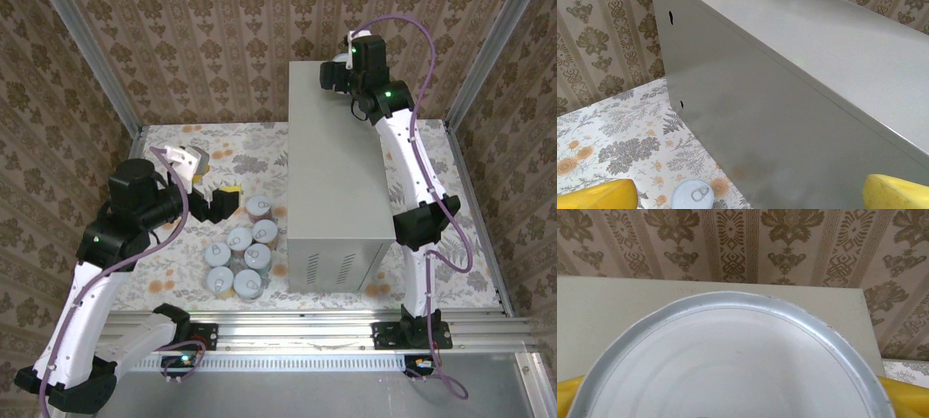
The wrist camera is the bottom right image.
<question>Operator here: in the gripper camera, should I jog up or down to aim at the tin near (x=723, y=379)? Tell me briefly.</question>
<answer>Up, in the image.</answer>
